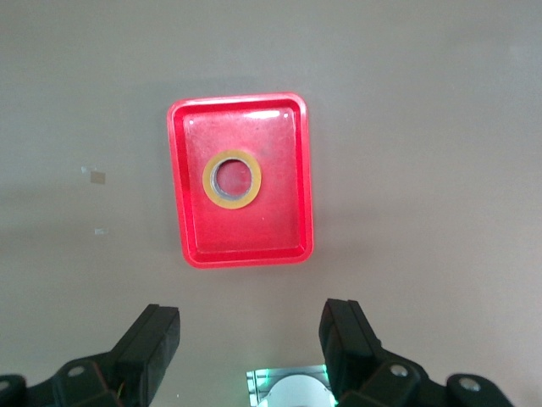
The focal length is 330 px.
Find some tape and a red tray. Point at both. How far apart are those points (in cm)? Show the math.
Tape: pixel (233, 203), depth: about 62.9 cm
Red tray: pixel (288, 229), depth: about 68.0 cm
Gap across the image: about 12.0 cm
Depth gap = 68.0 - 62.9 = 5.1 cm
Distance = sqrt(gap across the image^2 + depth gap^2) = sqrt(12.0^2 + 5.1^2) = 13.0 cm
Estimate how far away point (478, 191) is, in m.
0.660
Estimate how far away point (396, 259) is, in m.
0.690
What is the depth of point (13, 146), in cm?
65.5
